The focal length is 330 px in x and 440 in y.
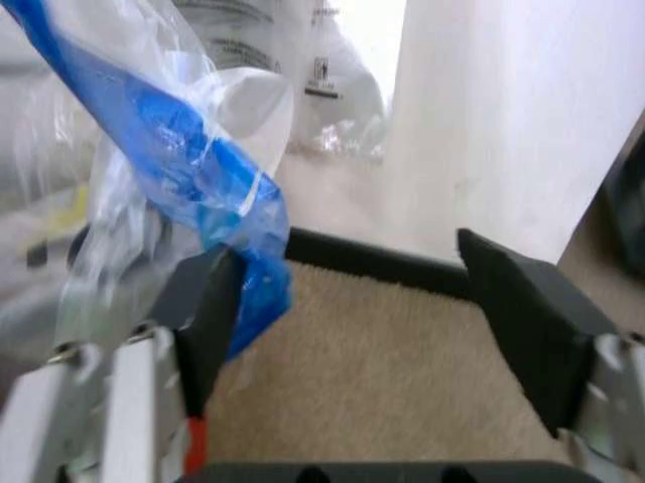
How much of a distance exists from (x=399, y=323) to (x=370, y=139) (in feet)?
0.915

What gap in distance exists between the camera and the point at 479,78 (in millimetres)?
394

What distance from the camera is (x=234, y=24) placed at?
1.213ft

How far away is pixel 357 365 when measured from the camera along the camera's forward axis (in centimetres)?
44.9

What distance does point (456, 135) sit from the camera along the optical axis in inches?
16.87

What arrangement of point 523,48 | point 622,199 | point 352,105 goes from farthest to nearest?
point 622,199
point 523,48
point 352,105

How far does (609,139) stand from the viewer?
0.407 m

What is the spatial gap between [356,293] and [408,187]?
151mm

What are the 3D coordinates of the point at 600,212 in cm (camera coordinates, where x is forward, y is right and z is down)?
(75.7, 66.7, -5.6)

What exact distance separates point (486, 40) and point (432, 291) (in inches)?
11.43

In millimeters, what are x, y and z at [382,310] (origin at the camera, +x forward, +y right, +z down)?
(514, 102, 78)

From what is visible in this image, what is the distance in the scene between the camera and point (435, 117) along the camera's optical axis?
0.422m

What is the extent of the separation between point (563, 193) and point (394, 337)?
0.279m

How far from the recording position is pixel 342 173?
18.76 inches

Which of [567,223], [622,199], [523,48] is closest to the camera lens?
[523,48]

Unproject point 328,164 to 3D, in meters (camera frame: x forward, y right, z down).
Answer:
(0.473, 0.015, -0.087)

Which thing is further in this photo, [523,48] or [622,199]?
[622,199]

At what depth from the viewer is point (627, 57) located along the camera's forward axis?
365mm

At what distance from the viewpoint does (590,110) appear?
39.4 cm

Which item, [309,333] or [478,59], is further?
[309,333]

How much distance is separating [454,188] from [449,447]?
0.256 m

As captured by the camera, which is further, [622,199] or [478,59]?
[622,199]

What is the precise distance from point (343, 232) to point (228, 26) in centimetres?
27.1
